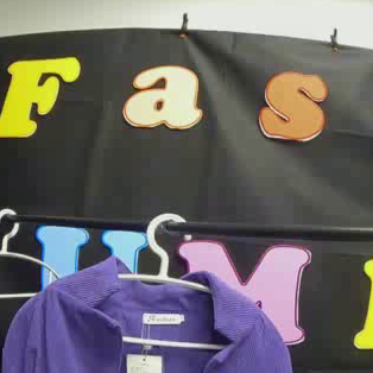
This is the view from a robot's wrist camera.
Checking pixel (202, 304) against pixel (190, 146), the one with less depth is pixel (202, 304).
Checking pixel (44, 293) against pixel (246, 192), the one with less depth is pixel (44, 293).
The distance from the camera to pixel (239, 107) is forty-three inches.
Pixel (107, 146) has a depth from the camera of forty-three inches.
